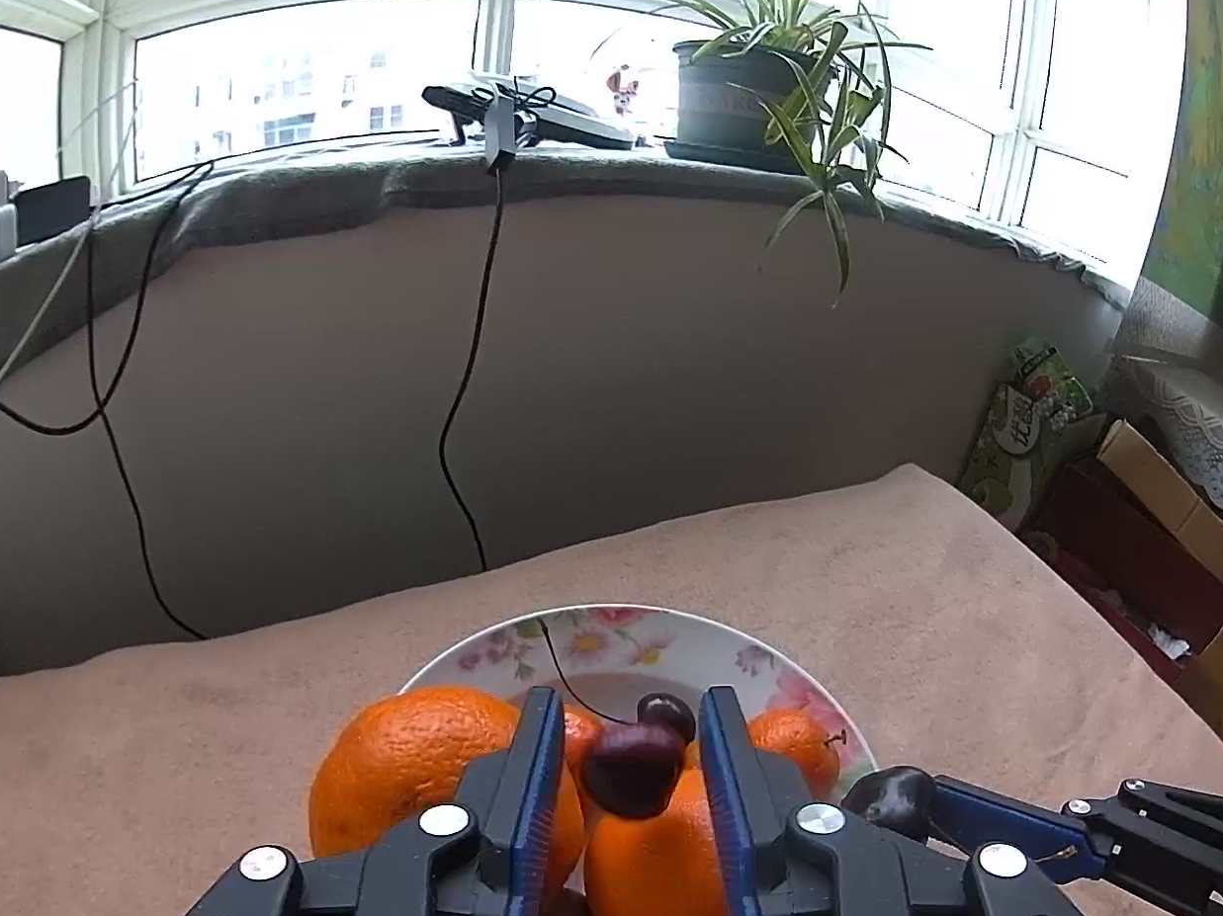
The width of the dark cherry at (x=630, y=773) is 18 millimeters.
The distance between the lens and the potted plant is 345 millimeters.
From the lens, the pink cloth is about 295 millimeters away.
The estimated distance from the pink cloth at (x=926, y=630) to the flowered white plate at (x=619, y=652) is 171 millimeters.
